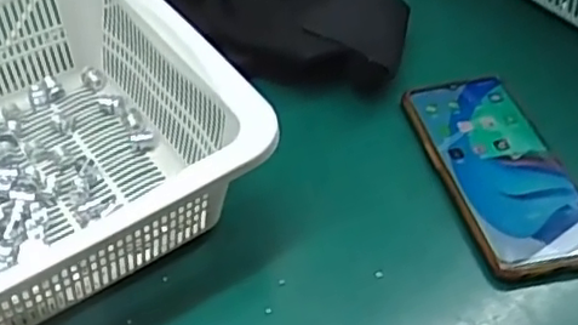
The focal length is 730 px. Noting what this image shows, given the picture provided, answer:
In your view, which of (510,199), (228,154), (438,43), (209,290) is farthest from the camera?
(438,43)

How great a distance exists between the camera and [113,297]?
16.71 inches

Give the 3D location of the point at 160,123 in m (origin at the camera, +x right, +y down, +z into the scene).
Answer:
(-0.090, -0.028, 0.504)

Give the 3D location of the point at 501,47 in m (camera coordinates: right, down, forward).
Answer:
(0.189, -0.103, 0.693)

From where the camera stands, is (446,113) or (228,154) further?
(446,113)

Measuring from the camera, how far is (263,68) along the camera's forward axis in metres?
0.552

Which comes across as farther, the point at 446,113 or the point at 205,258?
the point at 446,113

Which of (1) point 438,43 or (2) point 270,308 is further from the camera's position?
(1) point 438,43

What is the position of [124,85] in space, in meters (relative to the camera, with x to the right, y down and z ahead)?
(-0.121, -0.057, 0.530)

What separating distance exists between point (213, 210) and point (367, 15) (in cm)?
21.6

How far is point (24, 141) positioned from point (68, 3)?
106 mm

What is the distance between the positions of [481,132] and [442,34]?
0.746 ft

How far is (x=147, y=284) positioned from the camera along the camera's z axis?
43.0 centimetres

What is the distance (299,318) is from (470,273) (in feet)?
0.346

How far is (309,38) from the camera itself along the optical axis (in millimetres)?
535

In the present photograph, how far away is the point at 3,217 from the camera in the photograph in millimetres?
446

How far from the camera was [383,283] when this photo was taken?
0.437m

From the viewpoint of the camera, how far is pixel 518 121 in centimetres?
53.0

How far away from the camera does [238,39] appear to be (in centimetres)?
55.5

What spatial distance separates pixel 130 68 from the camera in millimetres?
520

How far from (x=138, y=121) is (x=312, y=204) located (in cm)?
13.8

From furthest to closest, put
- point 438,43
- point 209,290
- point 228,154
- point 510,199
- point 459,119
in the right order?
point 438,43
point 459,119
point 510,199
point 209,290
point 228,154

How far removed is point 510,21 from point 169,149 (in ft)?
1.143
